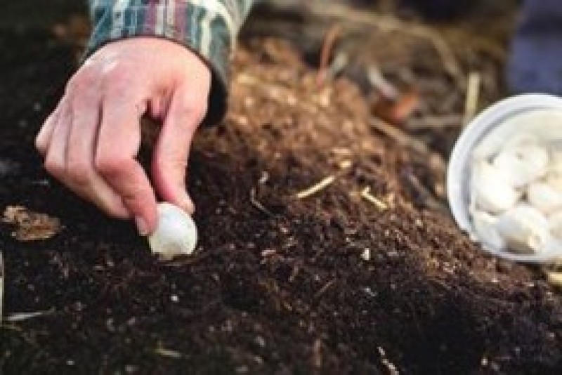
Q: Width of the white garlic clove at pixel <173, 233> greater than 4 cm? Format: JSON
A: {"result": false}
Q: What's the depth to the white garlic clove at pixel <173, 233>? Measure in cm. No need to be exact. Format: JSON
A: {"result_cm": 89}
